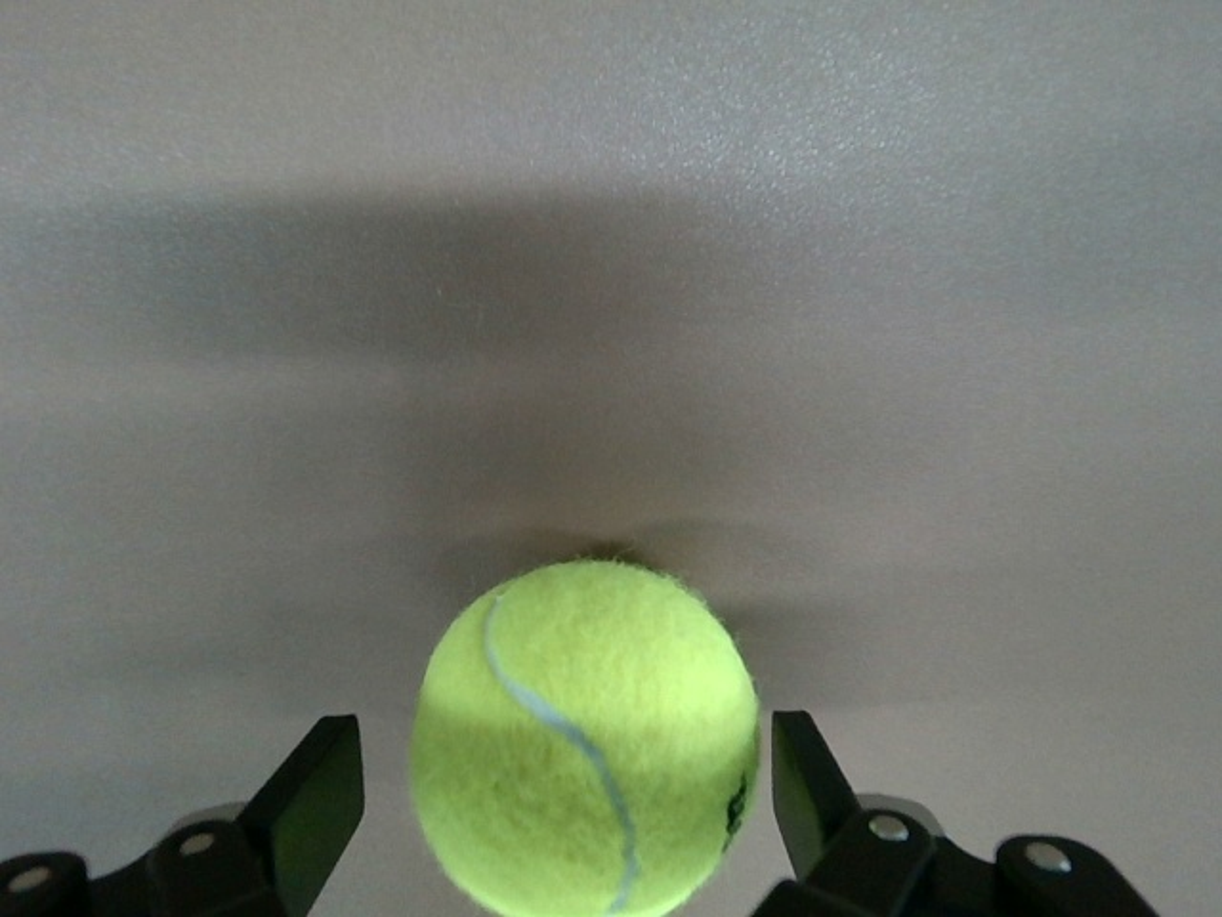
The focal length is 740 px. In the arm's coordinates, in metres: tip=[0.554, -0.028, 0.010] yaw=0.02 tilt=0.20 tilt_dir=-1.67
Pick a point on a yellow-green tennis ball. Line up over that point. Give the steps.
Yellow-green tennis ball: pixel (587, 726)
Going straight down, the gripper lands at: (566, 730)
Offset right in the picture: about 0.007 m
Offset up in the picture: about 0.030 m
Picture right, in the arm's axes = (cos(yaw), sin(yaw)) = (cos(0.02), sin(0.02)) = (1.000, 0.020)
Picture up, in the arm's axes = (-sin(yaw), cos(yaw)) = (-0.020, 1.000)
Move = offset right * picture right + offset up * picture up = 0.007 * (1.000, 0.020) + 0.030 * (-0.020, 1.000) = (0.006, 0.030) m
Goal = tip + move = (0.554, -0.028) + (0.006, 0.030) = (0.560, 0.002) m
Length of the move = sqrt(0.006^2 + 0.030^2) = 0.031 m
Already lined up (within 0.02 m)? 0.031 >= 0.02, so no
